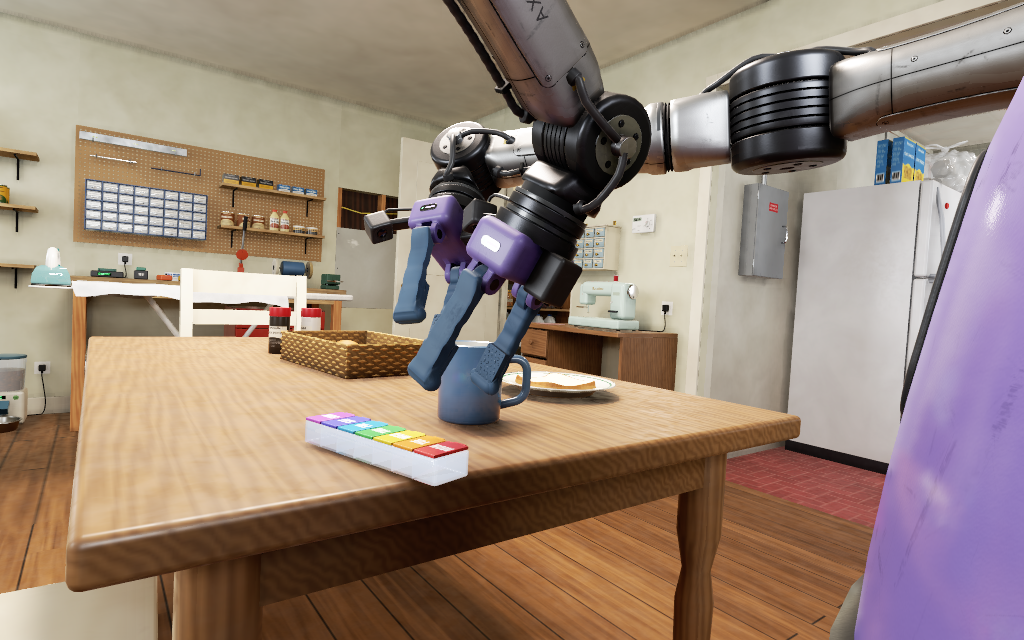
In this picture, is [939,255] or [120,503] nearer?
[120,503]

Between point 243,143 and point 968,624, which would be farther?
point 243,143

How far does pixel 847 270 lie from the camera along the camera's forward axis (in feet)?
11.28

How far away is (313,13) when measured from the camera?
10.379 ft

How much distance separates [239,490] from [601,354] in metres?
3.32

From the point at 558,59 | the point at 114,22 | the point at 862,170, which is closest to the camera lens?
the point at 558,59

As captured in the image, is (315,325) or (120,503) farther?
(315,325)

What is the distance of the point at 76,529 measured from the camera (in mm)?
343

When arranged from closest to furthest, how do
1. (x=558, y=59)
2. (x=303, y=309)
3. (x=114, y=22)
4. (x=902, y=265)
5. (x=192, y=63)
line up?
1. (x=558, y=59)
2. (x=303, y=309)
3. (x=902, y=265)
4. (x=114, y=22)
5. (x=192, y=63)

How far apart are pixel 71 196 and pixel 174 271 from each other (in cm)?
73.3

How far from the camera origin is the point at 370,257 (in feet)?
15.87

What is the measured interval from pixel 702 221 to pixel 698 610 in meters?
2.51

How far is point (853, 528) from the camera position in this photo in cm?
240.3

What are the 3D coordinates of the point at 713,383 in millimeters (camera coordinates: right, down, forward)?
(1182, 373, 3271)

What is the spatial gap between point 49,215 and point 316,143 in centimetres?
183.1

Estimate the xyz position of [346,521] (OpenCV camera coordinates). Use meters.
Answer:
(-0.126, 0.154, 0.426)

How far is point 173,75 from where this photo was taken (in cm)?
389.5

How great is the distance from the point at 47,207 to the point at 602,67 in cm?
367.2

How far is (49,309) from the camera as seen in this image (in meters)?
3.58

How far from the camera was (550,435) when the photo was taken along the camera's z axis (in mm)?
642

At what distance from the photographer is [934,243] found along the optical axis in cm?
316.3

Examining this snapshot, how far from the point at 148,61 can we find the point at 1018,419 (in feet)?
15.92

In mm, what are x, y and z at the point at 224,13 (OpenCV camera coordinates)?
(-1661, -1771, 3221)
